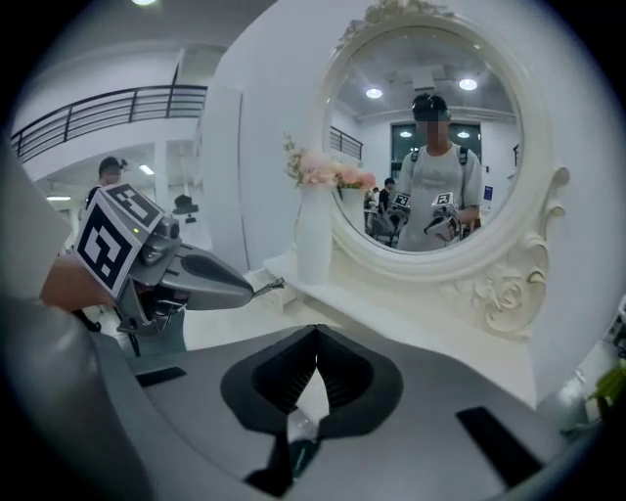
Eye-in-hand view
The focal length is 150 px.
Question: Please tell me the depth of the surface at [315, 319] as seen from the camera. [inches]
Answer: Around 14.4 inches

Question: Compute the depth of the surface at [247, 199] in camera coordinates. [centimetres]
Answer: Around 85.8 centimetres

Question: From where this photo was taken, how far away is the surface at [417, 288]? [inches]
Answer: Around 10.5 inches

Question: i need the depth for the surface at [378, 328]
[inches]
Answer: Around 9.3 inches

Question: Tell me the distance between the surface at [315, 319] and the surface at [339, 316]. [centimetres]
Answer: Around 6.6 centimetres

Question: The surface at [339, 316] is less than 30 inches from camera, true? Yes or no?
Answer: Yes

